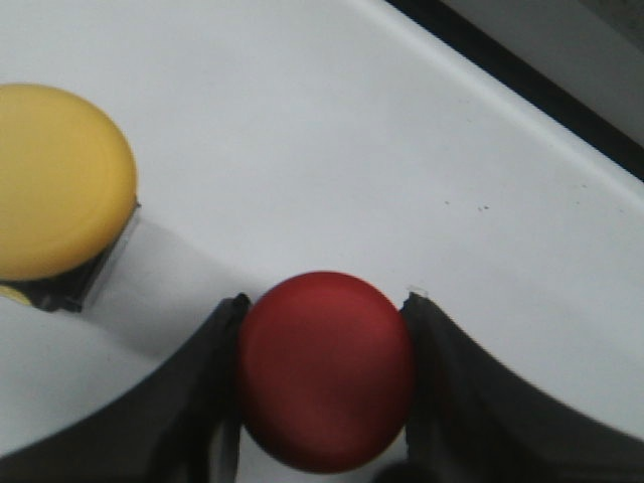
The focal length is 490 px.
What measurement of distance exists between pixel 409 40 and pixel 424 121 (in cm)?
4.0

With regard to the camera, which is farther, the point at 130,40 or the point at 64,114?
the point at 130,40

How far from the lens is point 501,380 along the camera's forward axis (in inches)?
3.23

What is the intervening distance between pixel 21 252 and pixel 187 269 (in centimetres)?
8.3

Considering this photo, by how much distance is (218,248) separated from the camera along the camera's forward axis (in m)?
0.177

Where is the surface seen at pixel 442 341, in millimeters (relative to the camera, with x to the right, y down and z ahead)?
(23, 24, 95)

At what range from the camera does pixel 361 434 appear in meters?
0.093

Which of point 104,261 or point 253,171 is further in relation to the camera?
point 253,171

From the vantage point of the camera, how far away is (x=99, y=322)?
158mm

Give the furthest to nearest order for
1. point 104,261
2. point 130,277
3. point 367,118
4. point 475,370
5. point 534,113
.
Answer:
point 534,113, point 367,118, point 130,277, point 104,261, point 475,370

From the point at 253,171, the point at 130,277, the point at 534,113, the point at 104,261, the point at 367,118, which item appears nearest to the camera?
the point at 104,261

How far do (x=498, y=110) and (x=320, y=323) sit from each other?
179 mm

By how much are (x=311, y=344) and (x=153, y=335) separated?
8.5 cm

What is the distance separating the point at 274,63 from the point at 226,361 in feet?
0.459

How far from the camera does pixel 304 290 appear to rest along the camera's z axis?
102 millimetres

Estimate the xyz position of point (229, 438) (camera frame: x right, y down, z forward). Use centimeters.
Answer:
(-1.9, 4.4, 9.9)

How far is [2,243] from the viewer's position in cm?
8.9

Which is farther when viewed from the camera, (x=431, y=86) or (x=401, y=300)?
(x=431, y=86)

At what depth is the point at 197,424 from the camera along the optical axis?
7.8cm

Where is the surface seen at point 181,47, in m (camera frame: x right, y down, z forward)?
(-0.054, -0.066, 0.190)

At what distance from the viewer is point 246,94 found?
19.5 cm

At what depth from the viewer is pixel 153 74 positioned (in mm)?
184

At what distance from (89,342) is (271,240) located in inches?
2.69
